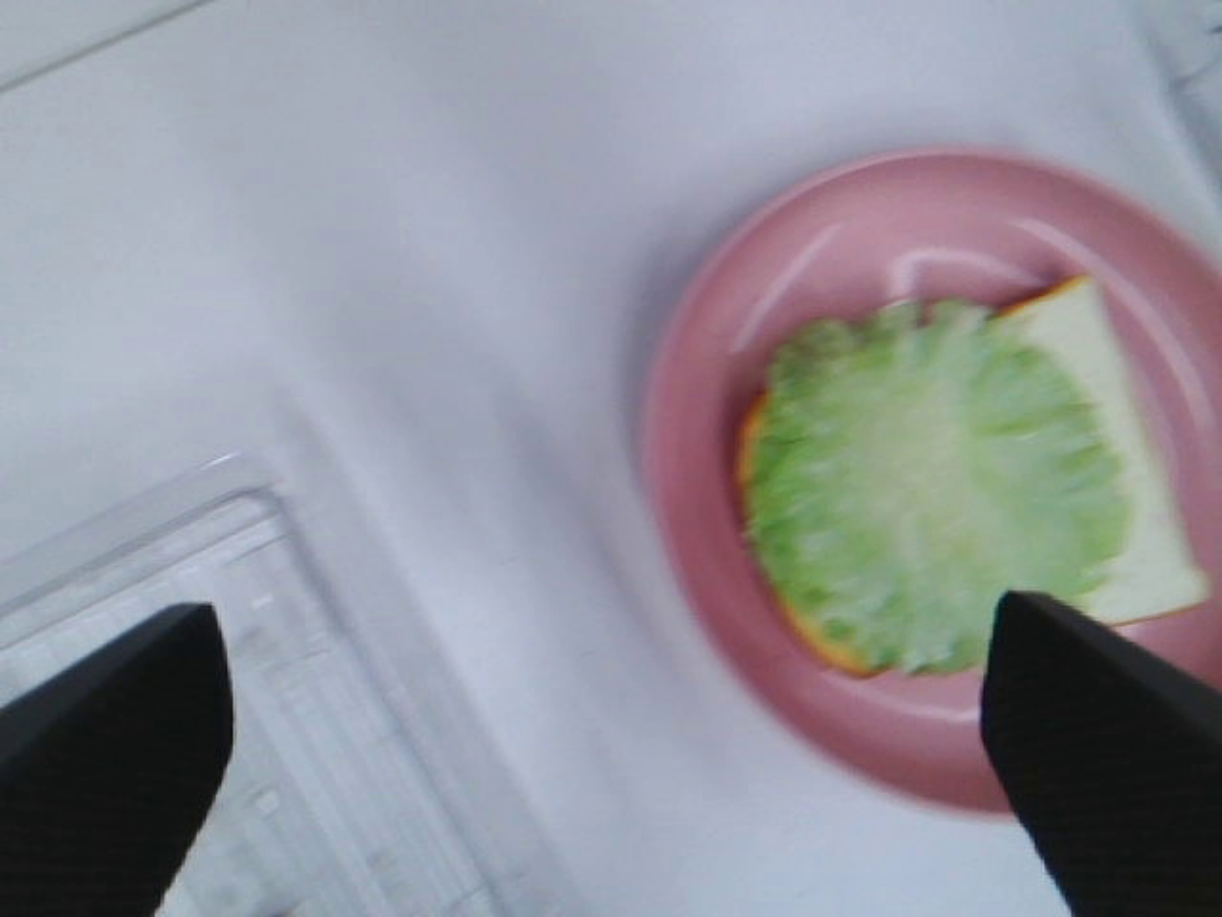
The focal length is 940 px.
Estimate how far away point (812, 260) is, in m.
0.311
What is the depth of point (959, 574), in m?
0.288
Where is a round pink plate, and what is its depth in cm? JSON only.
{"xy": [990, 228], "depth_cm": 31.3}
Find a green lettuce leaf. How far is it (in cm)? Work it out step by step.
Pixel: (936, 472)
Edges: (769, 574), (1071, 378)
Apparent size = √((1071 − 769)² + (574 − 378)²) = 360 px
Actual size ≈ 11.3 cm
Distance = focal length × actual size / apparent size = 940 × 11.3 / 360 = 29.5 cm
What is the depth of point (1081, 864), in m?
0.102
